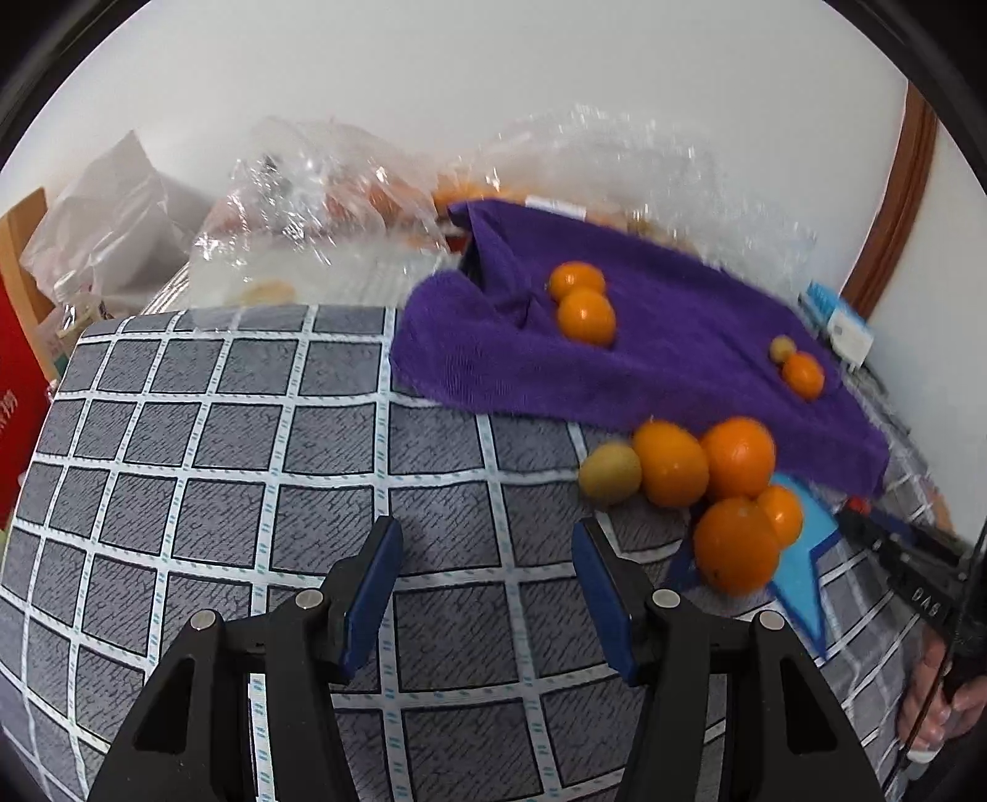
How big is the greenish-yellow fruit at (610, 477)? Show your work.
Real span ≈ 2.3 cm
Edges: (600, 445), (618, 503)
Span in pixels = √((618 - 600)² + (503 - 445)²) = 61 px
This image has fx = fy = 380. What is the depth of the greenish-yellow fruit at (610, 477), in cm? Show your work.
Depth = focal length × real span / span in pixels = 380 × 2.3 / 61 = 14.3 cm
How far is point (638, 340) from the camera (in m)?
0.219
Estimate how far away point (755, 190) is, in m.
0.346
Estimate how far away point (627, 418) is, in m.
0.158
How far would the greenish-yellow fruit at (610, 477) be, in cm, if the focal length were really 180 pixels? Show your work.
Depth = focal length × real span / span in pixels = 180 × 2.3 / 61 = 6.8 cm
